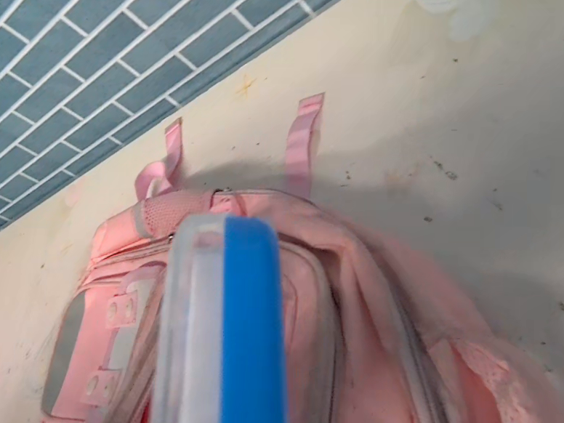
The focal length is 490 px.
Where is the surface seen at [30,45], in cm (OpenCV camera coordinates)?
(-31.0, -19.1, 55.3)

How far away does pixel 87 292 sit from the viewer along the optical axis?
0.46 metres

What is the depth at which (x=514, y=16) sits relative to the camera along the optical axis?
37.4cm

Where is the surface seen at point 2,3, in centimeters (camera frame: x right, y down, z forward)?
(-31.9, -22.1, 50.4)

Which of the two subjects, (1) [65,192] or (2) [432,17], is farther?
(1) [65,192]

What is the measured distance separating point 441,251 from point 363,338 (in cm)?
11.5

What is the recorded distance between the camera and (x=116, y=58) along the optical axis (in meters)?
0.58

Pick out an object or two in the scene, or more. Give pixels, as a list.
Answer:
- clear blue case [229, 356]

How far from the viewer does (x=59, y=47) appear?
559 mm

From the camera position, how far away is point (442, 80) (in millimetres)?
390

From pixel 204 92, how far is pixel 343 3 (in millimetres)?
192

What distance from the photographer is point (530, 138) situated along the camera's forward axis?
1.095 feet

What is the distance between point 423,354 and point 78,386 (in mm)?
309

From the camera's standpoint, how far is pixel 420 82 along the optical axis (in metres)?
0.40

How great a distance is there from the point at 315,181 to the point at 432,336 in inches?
7.89

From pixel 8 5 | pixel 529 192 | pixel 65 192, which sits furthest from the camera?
pixel 65 192

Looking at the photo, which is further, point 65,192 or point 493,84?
point 65,192

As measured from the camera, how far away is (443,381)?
23.1cm
